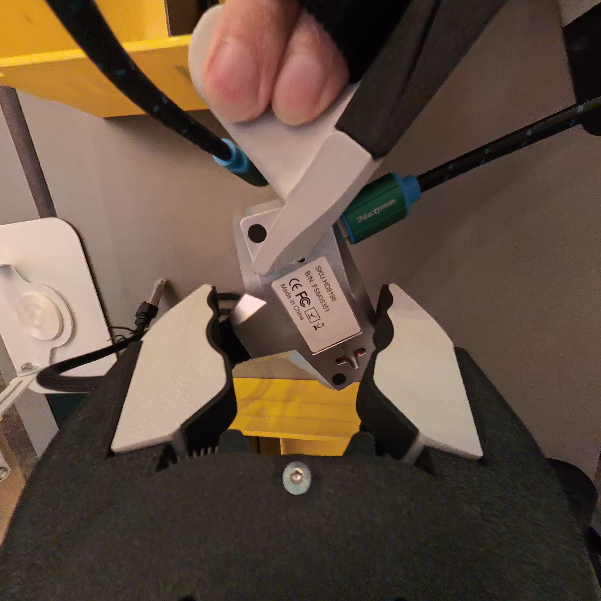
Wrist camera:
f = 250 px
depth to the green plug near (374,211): 10.0 cm
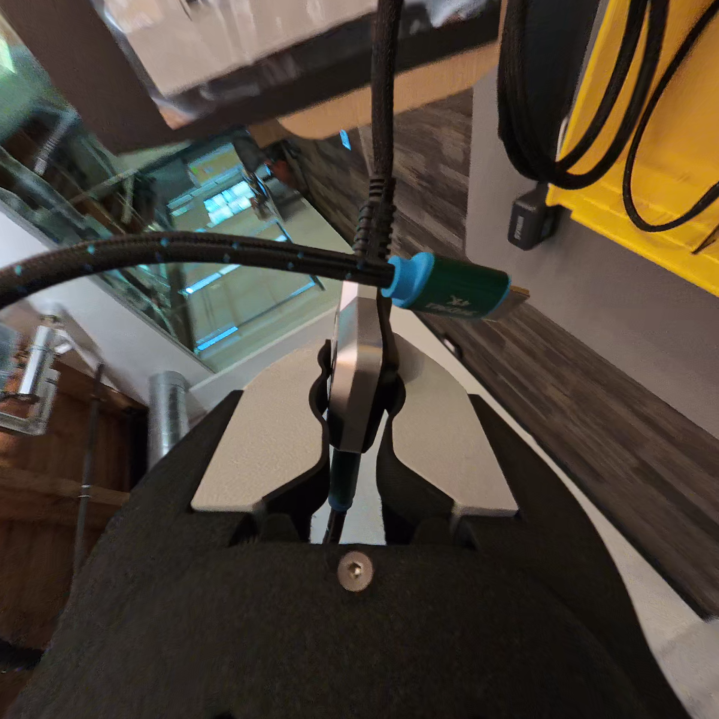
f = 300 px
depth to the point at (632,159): 30.9 cm
